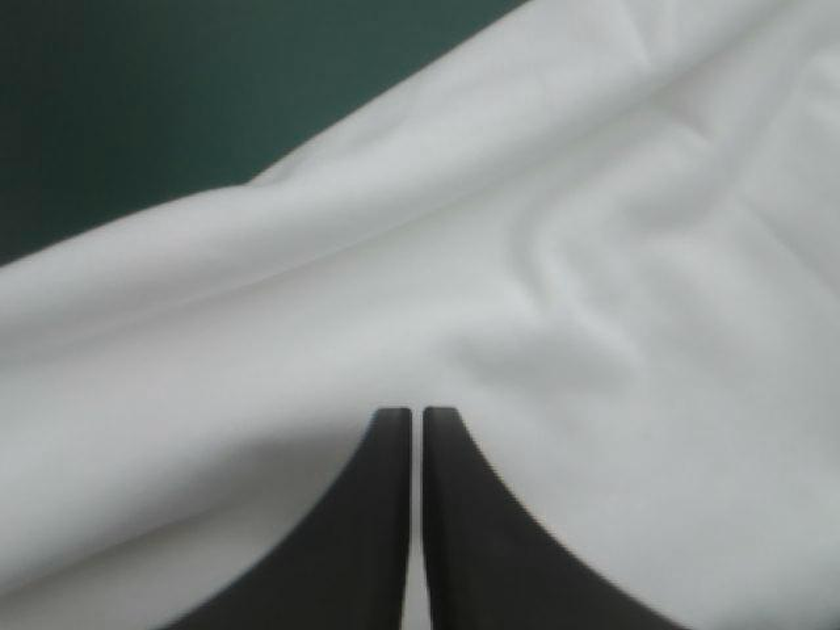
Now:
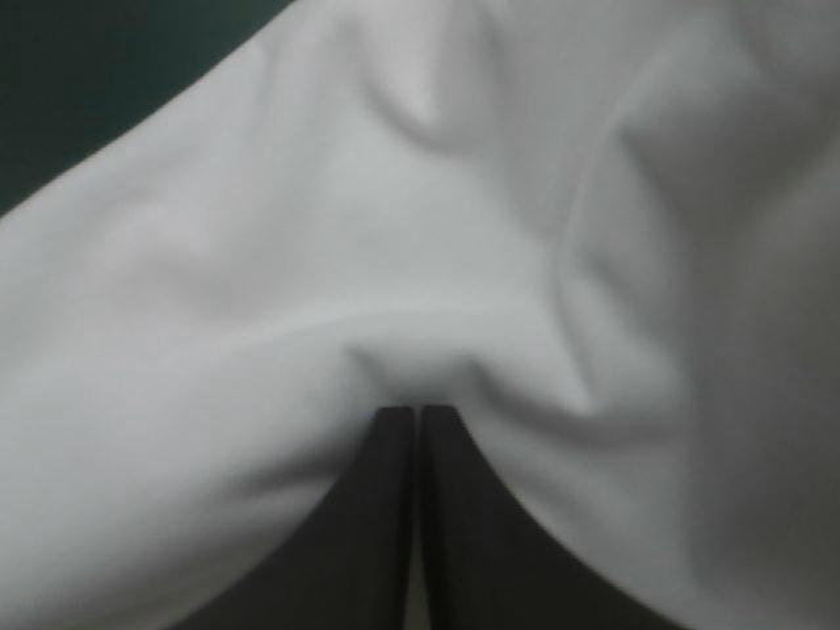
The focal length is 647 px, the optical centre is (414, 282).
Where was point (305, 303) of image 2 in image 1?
[318, 326]
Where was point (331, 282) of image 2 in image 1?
[338, 311]
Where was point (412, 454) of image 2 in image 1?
on the gripper
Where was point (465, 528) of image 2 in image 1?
on the gripper
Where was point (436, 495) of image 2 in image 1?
on the gripper
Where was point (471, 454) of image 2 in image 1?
on the gripper
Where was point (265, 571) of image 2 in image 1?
on the gripper
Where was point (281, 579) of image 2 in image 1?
on the gripper
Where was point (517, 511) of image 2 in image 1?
on the gripper
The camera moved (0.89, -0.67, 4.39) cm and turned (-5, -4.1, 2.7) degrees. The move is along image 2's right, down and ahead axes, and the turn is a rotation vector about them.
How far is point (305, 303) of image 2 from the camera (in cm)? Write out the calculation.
Same point in image 1: (318, 326)
Lens distortion: small
Corrected for the turn = (318, 326) rotated by (5, 4.1, -2.7) degrees = (366, 273)
Parallax in x = 366 − 305 = 61 px
Pixels from centre = 366 − 414 = -48 px
Depth = (focal length × move right − pixels from centre × move ahead) / parallax = (647 × 0.89 − (-48) × 4.39) / 61 = (575.83 − (-210.72)) / 61 = 786.55 / 61 = 12.9 cm
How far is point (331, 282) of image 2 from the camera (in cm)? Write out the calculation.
Same point in image 1: (338, 311)
Lens distortion: small
Corrected for the turn = (338, 311) rotated by (5, 4.1, -2.7) degrees = (385, 257)
Parallax in x = 385 − 331 = 54 px
Pixels from centre = 385 − 414 = -29 px
Depth = (focal length × move right − pixels from centre × move ahead) / parallax = (647 × 0.89 − (-29) × 4.39) / 54 = (575.83 − (-127.31)) / 54 = 703.14 / 54 = 13.0 cm
